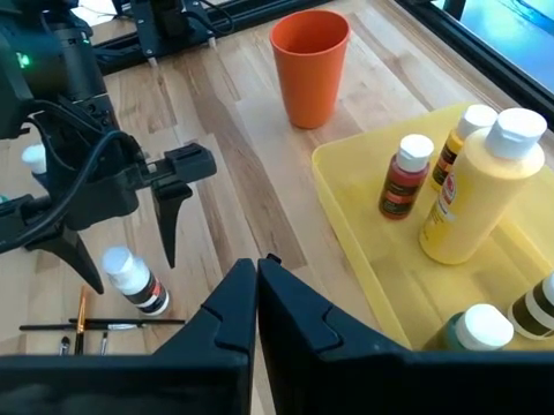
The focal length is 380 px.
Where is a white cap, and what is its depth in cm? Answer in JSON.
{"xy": [521, 126], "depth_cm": 23.7}
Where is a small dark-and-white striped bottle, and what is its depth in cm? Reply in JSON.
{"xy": [548, 309], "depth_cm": 27.2}
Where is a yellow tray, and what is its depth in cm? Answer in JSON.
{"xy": [420, 289], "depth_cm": 35.1}
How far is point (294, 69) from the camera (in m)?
0.407
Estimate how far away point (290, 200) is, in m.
0.435
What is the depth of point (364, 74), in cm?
53.4
